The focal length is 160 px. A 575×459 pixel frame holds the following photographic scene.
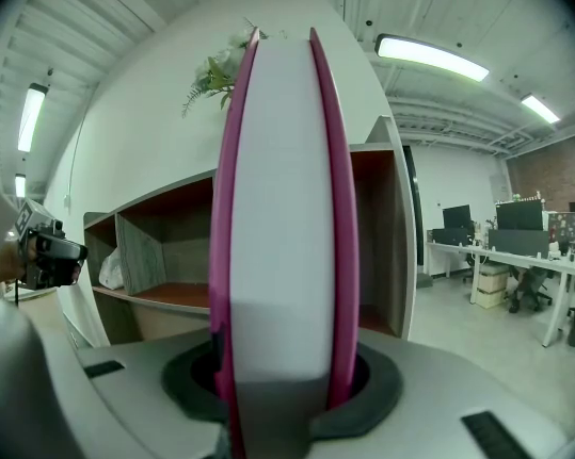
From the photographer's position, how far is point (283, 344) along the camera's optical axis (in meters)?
0.06

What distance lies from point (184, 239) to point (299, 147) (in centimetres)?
42.9

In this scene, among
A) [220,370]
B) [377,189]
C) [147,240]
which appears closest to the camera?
[220,370]

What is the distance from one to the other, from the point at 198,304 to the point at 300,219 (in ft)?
0.91

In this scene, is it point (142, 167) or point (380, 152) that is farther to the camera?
point (142, 167)

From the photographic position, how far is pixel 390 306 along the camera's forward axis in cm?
23.0

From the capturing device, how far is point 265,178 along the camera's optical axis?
7.4cm

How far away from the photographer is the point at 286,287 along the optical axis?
2.64 inches

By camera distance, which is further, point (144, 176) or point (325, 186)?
point (144, 176)

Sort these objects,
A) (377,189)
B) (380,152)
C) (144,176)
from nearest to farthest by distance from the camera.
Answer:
(380,152) → (377,189) → (144,176)

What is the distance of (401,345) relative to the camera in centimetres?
6.1

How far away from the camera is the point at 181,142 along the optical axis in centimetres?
39.3

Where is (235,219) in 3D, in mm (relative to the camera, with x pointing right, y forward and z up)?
(-24, 71, 4)

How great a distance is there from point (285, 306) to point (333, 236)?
38 millimetres

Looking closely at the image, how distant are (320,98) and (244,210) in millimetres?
83

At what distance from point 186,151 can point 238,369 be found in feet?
1.68

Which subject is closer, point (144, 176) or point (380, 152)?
point (380, 152)

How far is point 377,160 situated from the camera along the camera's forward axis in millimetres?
206

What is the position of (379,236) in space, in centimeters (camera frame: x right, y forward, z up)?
(16.9, 27.6, -1.2)

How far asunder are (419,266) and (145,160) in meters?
3.48

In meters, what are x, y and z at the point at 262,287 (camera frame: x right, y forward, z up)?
(-0.010, 0.066, -0.025)

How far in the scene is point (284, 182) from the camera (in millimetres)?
74

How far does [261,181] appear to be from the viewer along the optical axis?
0.07 meters
